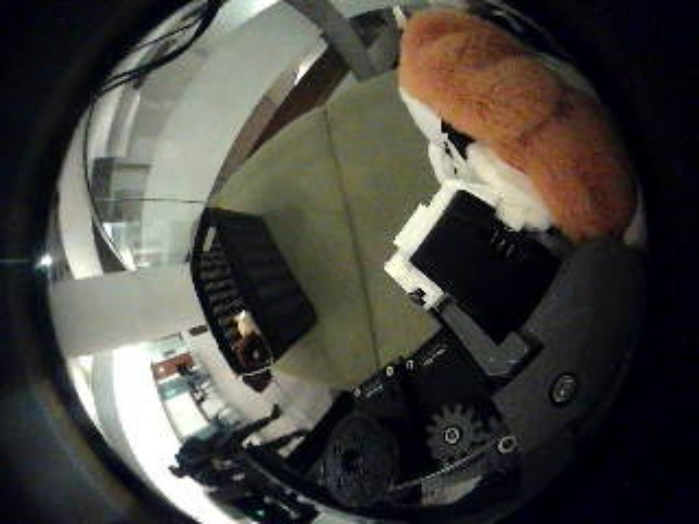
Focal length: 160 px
[request] Which lies at the greater depth: the spot at x=324, y=350 or the spot at x=387, y=147?
[reply] spot at x=324, y=350
[request] Checking: how far is the spot at x=328, y=293 from my camera right now (millimetres)?
[reply] 339
[request] The spot at x=328, y=293 is how far from the spot at x=265, y=254 (millimetres)?
[reply] 161
[request] is the spot at x=265, y=254 nearer to camera compared to the spot at x=378, y=258
Yes or no?
[reply] No.
